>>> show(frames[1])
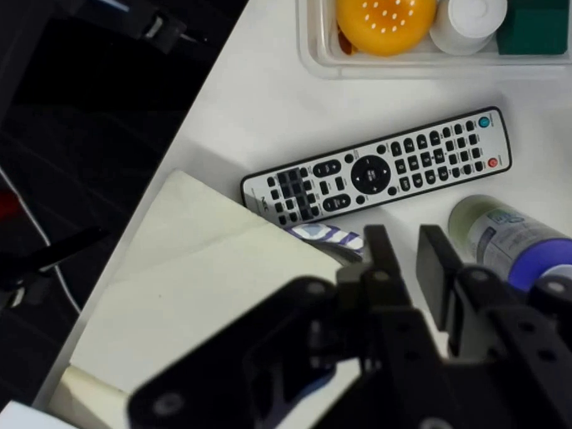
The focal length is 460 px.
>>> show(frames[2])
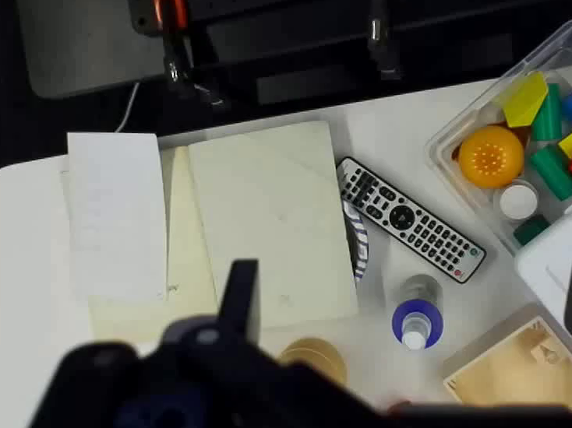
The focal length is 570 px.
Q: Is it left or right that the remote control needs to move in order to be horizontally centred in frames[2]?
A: left
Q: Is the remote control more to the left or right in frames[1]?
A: right
